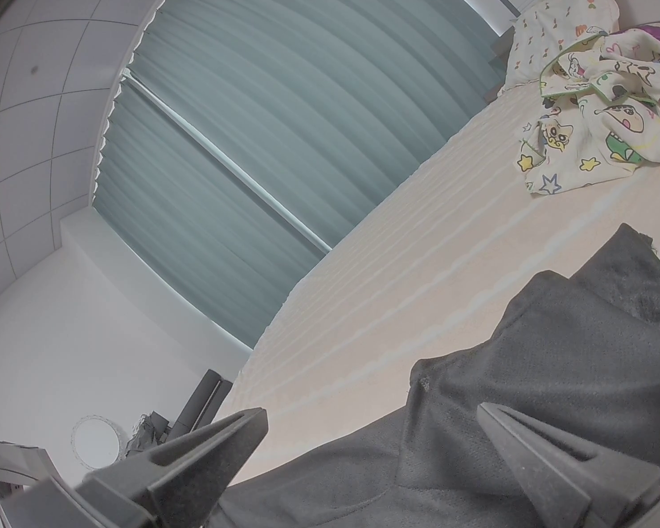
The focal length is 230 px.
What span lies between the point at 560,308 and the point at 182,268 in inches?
101.68

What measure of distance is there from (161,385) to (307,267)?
1.788m

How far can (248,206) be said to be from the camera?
1.712m

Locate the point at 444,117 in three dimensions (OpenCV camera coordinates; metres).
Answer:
(0.646, -0.900, 1.171)

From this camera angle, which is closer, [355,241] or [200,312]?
[355,241]

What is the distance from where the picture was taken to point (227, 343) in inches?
92.60

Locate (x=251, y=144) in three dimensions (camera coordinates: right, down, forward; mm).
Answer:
(-554, -821, 1507)

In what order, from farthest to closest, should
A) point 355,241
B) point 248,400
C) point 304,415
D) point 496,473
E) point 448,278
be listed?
point 355,241 > point 248,400 > point 304,415 > point 448,278 > point 496,473

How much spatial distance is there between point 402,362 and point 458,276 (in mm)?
113

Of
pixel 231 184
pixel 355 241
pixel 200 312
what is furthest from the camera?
pixel 200 312

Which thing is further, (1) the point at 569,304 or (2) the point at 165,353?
(2) the point at 165,353

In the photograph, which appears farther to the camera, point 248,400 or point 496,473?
point 248,400

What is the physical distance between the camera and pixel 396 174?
139.1 cm

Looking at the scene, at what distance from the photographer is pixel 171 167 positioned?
1.690 m

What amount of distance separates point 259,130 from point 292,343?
145.0 centimetres

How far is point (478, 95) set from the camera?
1.056 meters

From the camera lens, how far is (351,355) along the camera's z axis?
302 mm

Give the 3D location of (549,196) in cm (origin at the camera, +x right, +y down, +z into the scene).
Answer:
(23.1, -8.3, 18.0)

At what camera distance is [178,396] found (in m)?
1.782

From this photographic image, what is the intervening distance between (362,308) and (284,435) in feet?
0.789

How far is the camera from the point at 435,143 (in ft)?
4.100

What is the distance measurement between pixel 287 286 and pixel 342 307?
59.93 inches

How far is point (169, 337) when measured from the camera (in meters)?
2.048
